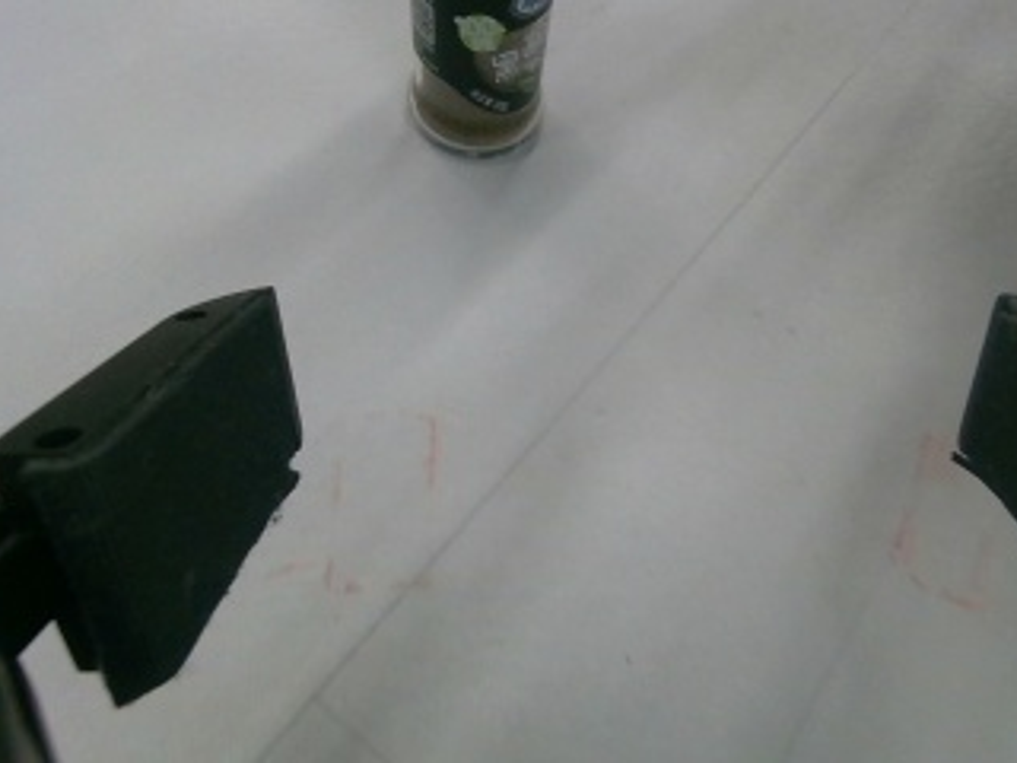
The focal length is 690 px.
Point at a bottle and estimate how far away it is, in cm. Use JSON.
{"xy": [478, 36], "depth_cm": 17.3}
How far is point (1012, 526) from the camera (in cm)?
19.3
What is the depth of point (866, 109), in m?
0.252
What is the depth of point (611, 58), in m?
0.240
